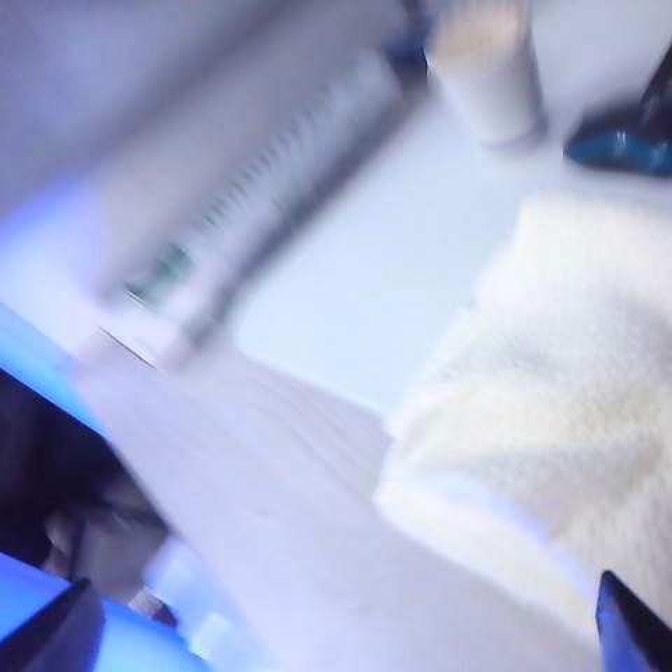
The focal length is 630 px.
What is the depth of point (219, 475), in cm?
49.1
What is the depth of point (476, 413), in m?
0.293
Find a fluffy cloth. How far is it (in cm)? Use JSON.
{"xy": [578, 430], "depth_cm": 26.4}
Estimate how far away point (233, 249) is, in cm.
60.4
